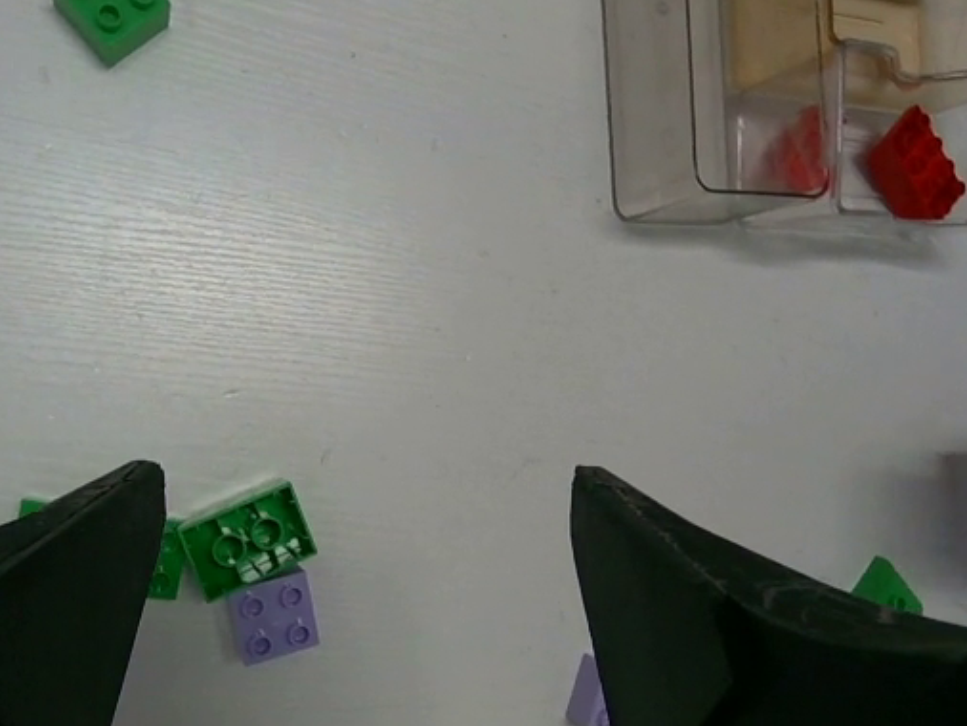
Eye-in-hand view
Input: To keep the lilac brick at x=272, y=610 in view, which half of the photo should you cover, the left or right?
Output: Right.
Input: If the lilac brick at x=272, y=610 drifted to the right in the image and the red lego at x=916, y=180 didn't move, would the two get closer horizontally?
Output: Yes.
